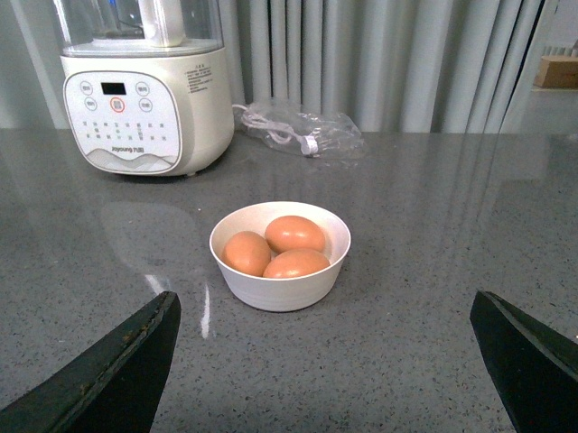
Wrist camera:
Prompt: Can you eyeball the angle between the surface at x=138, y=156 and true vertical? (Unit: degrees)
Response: 1°

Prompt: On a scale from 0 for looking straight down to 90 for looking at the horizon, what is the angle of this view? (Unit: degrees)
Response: 60°

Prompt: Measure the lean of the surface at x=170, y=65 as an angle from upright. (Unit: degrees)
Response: 11°

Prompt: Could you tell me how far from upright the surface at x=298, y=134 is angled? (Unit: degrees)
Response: 28°

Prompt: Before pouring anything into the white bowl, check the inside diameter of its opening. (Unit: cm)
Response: 10.8 cm

